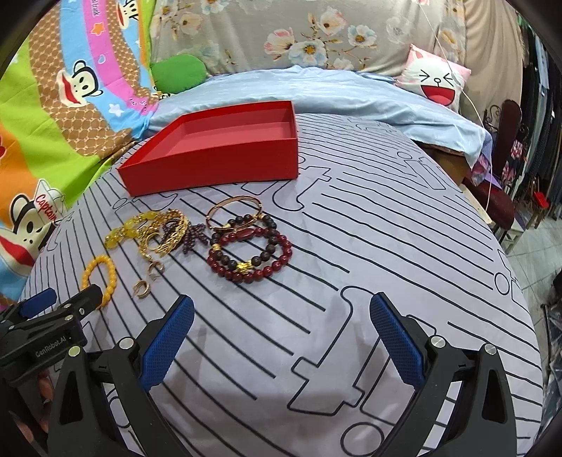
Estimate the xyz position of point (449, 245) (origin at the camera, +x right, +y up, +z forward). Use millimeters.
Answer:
(162, -8, 165)

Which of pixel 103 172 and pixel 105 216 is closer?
pixel 105 216

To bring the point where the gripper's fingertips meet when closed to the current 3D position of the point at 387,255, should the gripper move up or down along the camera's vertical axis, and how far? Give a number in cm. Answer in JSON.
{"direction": "up", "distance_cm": 2.1}

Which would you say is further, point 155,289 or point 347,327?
point 155,289

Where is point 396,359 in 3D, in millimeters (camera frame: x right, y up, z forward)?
(50, -53, 74)

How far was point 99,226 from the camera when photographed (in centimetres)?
22.1

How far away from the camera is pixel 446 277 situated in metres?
0.143

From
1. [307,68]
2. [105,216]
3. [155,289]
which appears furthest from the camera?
[307,68]

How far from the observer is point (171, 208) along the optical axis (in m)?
0.229

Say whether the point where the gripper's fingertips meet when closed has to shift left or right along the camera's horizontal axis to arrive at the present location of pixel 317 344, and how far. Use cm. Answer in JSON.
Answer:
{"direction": "right", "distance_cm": 2.1}

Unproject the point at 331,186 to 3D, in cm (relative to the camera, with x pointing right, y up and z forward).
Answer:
(5.4, 5.6, 23.4)

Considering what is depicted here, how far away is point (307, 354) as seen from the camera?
11.9 cm

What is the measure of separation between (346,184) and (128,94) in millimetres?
815

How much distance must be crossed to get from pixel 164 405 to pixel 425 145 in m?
0.745

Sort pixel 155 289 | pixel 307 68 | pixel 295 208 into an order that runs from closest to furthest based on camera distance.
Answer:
pixel 155 289, pixel 295 208, pixel 307 68

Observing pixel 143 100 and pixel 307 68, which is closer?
pixel 143 100

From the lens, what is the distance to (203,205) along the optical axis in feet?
0.744

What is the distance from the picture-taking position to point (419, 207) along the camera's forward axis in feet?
0.664

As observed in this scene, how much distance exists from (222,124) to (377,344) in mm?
456

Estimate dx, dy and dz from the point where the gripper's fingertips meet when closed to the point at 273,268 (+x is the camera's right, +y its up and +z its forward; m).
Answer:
(-0.007, 0.013, 0.032)

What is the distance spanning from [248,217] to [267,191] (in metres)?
0.048

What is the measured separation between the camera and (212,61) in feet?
3.076

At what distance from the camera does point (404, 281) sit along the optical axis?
14.7cm

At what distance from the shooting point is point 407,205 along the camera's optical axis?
0.676 ft

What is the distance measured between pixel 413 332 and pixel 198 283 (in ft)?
0.492

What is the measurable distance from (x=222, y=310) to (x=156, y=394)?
0.265 ft

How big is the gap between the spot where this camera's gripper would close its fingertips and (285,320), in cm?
2.0
